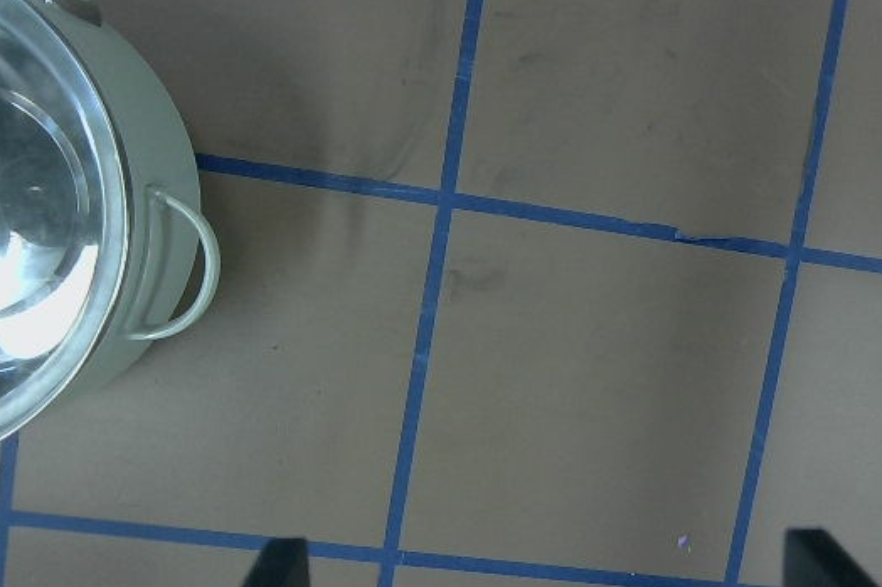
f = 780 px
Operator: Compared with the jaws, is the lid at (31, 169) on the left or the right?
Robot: Left
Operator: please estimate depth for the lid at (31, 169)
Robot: 40.1 centimeters
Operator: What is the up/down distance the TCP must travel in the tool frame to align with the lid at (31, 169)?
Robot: Up 8.3 centimeters
